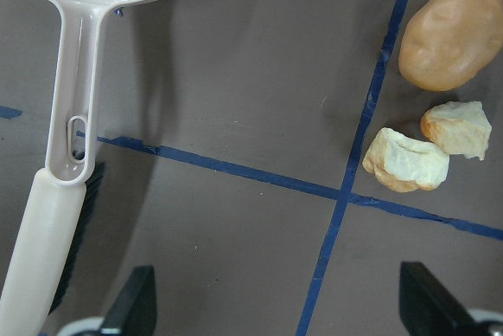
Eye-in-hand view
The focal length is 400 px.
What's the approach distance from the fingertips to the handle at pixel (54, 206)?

14.4cm

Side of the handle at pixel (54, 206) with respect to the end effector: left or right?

left

